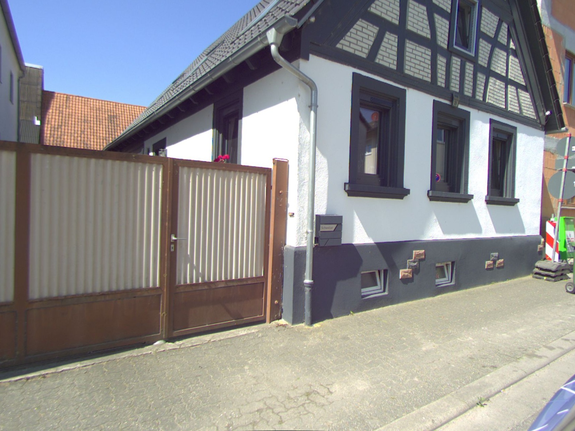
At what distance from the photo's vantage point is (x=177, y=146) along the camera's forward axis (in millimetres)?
8010

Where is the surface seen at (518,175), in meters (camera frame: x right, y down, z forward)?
(4.83, -0.82, 7.48)

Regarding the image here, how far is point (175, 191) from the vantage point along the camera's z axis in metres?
3.65

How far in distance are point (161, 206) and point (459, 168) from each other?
5217 mm

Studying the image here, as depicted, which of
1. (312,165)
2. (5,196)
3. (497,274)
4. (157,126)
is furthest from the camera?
(157,126)

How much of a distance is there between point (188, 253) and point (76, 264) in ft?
3.39

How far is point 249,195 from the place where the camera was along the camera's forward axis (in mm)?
4165

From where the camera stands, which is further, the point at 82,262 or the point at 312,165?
the point at 312,165

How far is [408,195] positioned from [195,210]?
10.8 feet

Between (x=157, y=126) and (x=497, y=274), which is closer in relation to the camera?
(x=497, y=274)

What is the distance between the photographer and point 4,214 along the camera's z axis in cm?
290

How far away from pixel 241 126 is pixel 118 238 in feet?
8.94

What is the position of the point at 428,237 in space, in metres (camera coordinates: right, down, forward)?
(2.28, 0.35, 5.79)

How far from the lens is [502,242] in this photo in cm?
705

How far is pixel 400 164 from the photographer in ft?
17.6

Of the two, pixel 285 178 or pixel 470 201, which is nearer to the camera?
pixel 285 178

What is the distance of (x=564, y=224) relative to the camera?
8665 millimetres

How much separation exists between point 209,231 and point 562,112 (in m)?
10.3

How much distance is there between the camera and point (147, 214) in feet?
11.6

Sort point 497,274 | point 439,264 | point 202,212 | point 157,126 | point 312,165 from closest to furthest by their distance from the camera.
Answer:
point 202,212
point 312,165
point 439,264
point 497,274
point 157,126

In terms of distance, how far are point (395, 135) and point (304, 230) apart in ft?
6.91

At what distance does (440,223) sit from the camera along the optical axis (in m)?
5.98

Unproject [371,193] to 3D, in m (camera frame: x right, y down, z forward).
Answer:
(1.18, -0.30, 4.99)
